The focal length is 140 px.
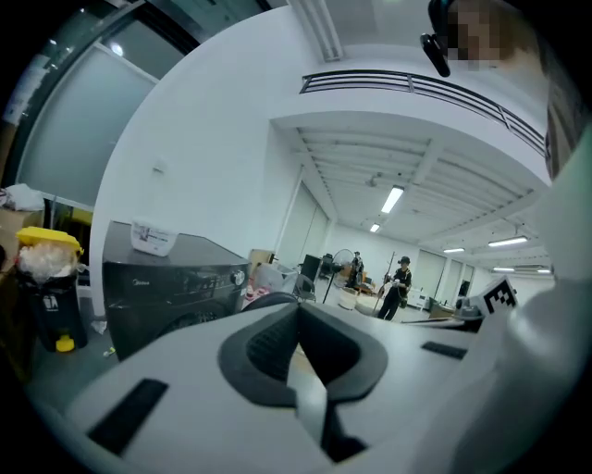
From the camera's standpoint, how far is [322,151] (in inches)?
85.34

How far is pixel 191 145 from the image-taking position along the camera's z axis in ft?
2.76

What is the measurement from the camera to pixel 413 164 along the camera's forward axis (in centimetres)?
154.6

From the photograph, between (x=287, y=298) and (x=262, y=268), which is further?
(x=262, y=268)

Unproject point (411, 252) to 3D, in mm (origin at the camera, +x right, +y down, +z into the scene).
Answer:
(4808, 711, 4883)

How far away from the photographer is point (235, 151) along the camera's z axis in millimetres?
1220

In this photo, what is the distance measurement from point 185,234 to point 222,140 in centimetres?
94.1

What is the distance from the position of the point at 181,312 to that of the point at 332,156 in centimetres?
268.8

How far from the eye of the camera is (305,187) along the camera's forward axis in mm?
3133

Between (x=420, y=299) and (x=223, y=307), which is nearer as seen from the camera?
(x=223, y=307)

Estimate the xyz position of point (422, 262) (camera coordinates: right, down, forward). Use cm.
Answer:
(533.0, 115.3, 469.1)

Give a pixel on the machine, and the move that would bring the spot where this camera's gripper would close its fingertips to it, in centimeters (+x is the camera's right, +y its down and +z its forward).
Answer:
(177,288), offset (-37.0, 10.7, 21.9)

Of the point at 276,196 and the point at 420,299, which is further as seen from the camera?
the point at 420,299

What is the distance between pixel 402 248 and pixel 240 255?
613.3 cm

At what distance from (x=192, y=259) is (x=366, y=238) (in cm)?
595.4

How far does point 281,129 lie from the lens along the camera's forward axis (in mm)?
1650

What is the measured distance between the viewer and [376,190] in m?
2.73

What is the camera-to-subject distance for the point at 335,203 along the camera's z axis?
441.8 centimetres
